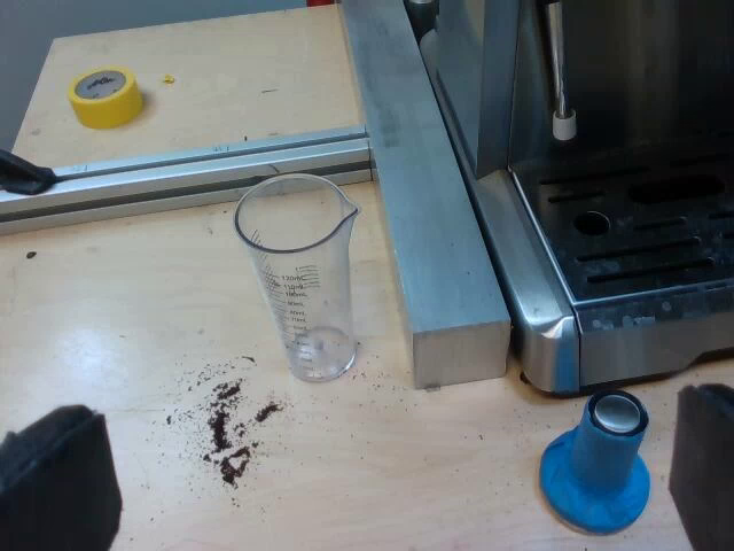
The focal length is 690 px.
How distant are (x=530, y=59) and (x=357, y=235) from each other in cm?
16.0

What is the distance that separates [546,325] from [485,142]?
123mm

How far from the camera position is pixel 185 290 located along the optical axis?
0.44 metres

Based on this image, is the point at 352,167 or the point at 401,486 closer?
the point at 401,486

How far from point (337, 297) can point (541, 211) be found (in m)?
0.13

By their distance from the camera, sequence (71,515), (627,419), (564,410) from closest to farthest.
(71,515), (627,419), (564,410)

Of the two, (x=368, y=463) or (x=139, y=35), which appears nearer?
(x=368, y=463)

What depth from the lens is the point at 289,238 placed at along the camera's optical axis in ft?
1.17

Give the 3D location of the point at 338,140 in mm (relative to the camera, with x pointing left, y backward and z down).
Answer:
(27, -497, -109)

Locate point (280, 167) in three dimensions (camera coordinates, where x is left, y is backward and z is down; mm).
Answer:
(67, -485, -88)

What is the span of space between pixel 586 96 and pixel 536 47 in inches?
1.82

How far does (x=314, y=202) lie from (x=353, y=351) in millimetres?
97

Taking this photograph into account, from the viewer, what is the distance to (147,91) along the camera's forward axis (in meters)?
0.60

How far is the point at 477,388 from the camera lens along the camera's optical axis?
38.3 centimetres

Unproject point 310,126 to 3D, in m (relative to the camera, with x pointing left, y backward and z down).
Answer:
(0.052, -0.553, -0.132)

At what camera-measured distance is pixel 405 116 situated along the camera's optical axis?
0.47m

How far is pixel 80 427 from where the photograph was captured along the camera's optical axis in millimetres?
105

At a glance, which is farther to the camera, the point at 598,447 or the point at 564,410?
the point at 564,410

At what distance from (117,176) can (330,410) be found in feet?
0.77

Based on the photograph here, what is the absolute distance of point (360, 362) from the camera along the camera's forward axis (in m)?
0.40

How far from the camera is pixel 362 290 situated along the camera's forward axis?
1.427 feet

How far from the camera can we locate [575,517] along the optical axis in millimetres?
321

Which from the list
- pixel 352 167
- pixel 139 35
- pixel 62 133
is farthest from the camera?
pixel 139 35
